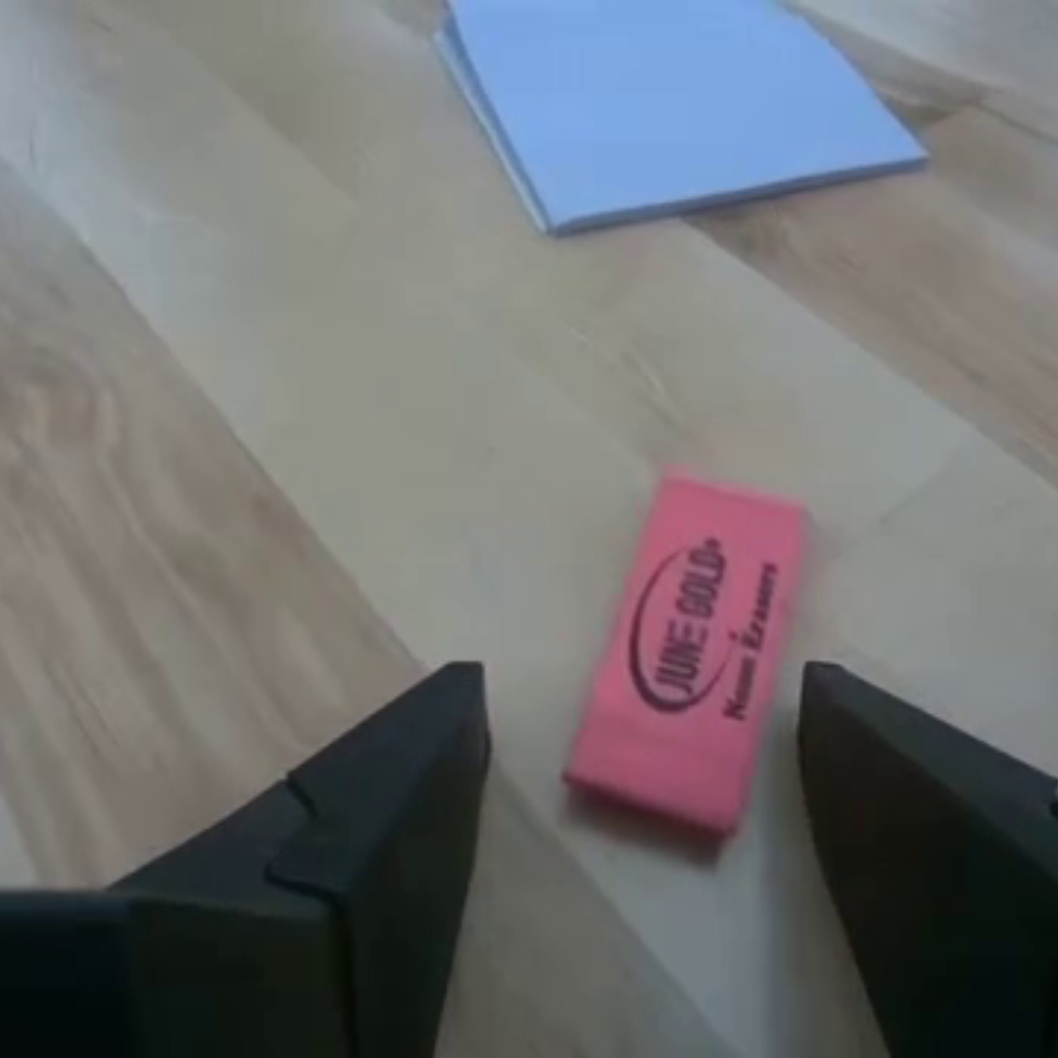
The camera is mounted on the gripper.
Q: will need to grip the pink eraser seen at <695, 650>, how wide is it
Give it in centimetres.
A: 1.8 centimetres
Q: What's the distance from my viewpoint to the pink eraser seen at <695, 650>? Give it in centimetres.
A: 10.4 centimetres
